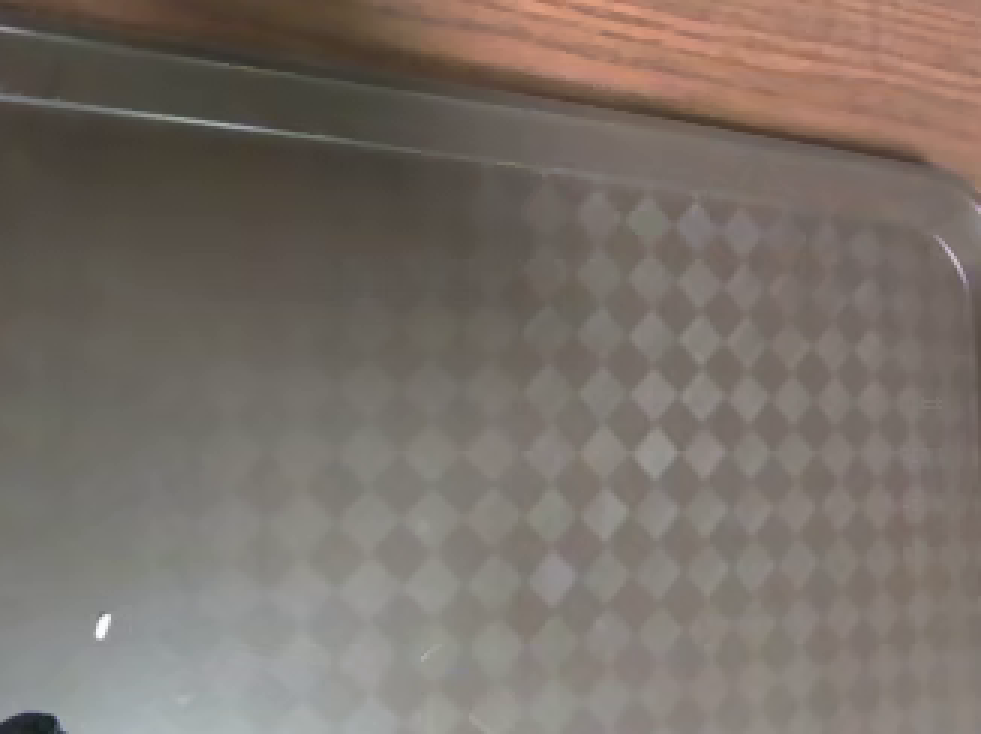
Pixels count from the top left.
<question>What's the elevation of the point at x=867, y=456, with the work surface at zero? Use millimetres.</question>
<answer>0</answer>
